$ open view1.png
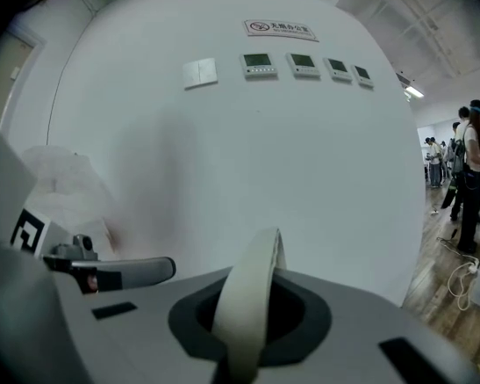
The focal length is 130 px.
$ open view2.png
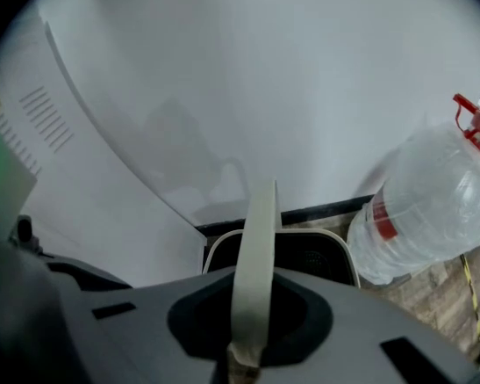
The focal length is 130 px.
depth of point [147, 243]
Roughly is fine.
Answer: about 28 cm
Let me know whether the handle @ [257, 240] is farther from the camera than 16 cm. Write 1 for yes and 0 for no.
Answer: 0
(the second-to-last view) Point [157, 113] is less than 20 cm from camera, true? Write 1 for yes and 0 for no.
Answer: 0
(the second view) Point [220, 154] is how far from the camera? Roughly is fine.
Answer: about 27 cm
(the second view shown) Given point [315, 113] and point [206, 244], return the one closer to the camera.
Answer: point [315, 113]
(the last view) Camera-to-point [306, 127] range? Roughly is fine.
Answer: about 22 cm
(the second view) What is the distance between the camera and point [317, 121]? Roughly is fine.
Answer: about 21 cm
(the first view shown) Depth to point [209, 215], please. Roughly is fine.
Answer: about 28 cm
